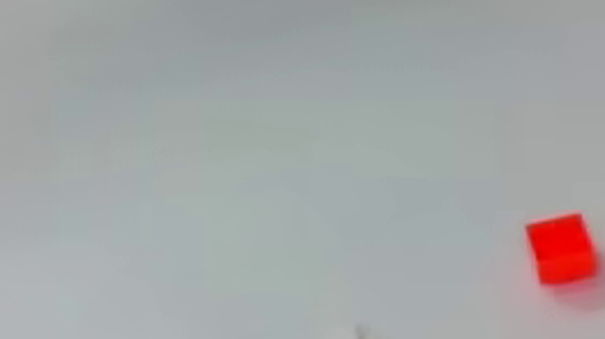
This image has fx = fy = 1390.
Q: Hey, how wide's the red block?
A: around 1.6 cm
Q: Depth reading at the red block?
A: around 38.2 cm
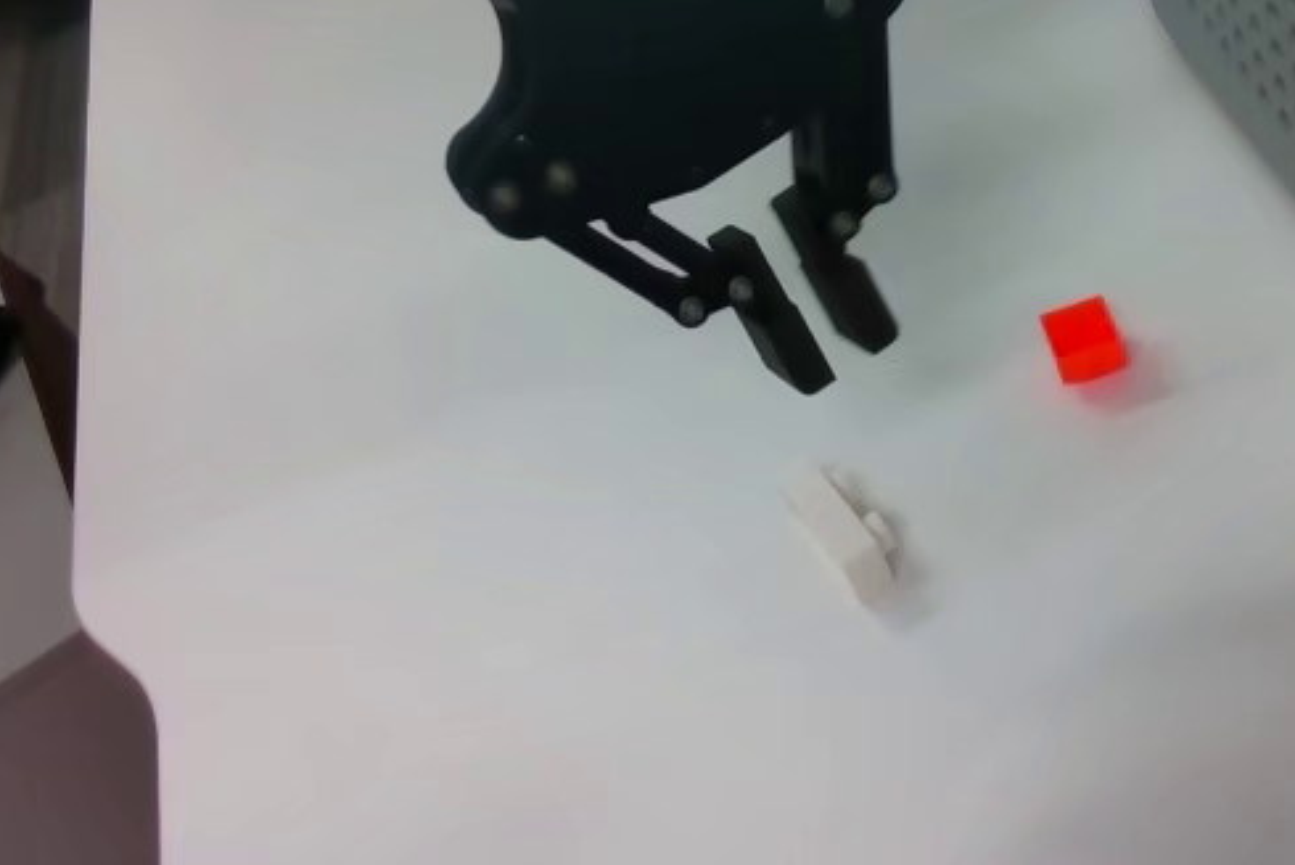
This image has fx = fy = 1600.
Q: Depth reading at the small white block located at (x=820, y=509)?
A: around 37.4 cm
